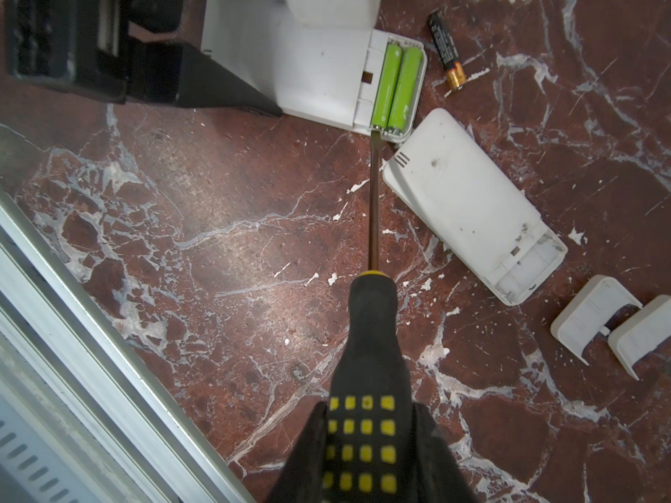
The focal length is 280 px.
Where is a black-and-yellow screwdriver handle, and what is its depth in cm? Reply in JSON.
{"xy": [369, 462], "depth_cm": 6.3}
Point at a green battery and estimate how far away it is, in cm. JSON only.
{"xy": [391, 61], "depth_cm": 16.5}
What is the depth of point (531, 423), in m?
0.226
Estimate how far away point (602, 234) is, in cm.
20.3
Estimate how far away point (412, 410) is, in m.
0.073
